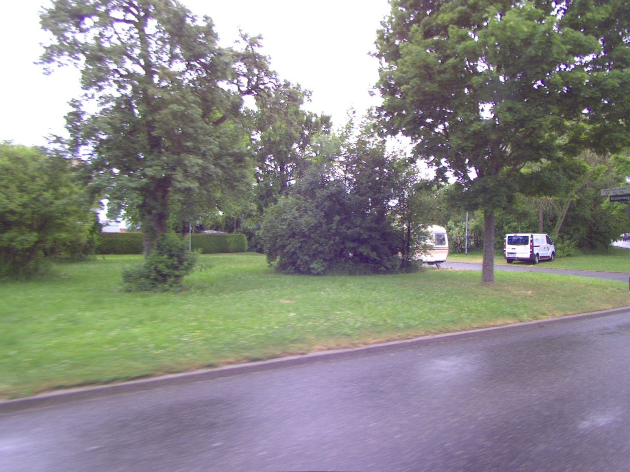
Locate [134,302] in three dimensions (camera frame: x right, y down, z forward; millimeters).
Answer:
(-3489, 1238, 7519)

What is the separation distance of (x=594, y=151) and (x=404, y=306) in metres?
7.95

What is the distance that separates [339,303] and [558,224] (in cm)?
3124

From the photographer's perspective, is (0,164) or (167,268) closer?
(167,268)

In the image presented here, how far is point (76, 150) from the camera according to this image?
1138 centimetres

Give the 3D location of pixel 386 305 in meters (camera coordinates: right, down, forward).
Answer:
(1.30, 1.22, 7.02)

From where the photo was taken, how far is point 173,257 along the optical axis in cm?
1095

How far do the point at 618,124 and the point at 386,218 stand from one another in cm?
834

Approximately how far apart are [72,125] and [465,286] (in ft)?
37.3

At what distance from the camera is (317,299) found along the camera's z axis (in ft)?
24.5

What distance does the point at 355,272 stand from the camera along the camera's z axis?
14055 millimetres

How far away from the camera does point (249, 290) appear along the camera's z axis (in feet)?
29.9

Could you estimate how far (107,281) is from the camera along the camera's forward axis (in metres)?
11.9

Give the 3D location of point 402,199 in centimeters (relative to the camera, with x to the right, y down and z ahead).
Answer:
(364, -146, 1609)

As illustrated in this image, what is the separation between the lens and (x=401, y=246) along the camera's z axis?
17014 millimetres

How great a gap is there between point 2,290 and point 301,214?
9.47m

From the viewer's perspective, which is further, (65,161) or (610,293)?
(65,161)

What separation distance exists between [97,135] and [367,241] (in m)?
9.76

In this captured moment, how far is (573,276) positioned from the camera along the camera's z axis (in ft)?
44.5

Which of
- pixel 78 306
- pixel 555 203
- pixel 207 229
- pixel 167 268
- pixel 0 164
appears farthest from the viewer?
pixel 207 229

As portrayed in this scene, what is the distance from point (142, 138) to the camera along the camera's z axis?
990 cm

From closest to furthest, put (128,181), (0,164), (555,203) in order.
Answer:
(128,181) < (0,164) < (555,203)

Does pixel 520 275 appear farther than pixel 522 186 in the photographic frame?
Yes
